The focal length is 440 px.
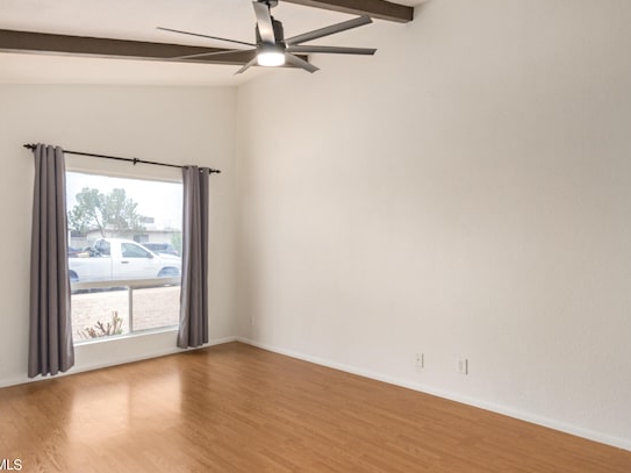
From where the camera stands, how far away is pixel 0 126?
4123 millimetres

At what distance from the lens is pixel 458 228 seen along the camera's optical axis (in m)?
3.84

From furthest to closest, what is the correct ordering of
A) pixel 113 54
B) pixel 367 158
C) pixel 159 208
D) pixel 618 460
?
pixel 159 208
pixel 367 158
pixel 113 54
pixel 618 460

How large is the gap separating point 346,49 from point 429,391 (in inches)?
117

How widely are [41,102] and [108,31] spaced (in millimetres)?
1325

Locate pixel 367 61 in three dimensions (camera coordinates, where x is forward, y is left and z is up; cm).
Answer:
(453, -54, 180)

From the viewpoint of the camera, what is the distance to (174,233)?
5.55 m

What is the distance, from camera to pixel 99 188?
15.9 ft

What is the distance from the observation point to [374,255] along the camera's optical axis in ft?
14.7

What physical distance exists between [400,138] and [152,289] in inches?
134

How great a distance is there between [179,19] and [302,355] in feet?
12.0

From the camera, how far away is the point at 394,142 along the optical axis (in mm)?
4303

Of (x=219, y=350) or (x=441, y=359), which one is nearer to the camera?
(x=441, y=359)

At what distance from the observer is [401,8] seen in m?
4.09

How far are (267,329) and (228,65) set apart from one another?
321 cm

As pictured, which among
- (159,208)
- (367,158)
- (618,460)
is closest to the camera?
(618,460)

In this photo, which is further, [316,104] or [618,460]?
[316,104]

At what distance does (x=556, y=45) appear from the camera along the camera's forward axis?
10.8 feet

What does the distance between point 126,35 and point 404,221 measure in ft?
9.71

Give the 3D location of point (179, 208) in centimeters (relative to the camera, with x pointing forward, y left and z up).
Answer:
(558, 173, 35)

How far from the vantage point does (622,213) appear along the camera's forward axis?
3007 mm

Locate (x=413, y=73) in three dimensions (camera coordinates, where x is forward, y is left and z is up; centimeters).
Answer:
(416, -92, 153)

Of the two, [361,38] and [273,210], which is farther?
[273,210]
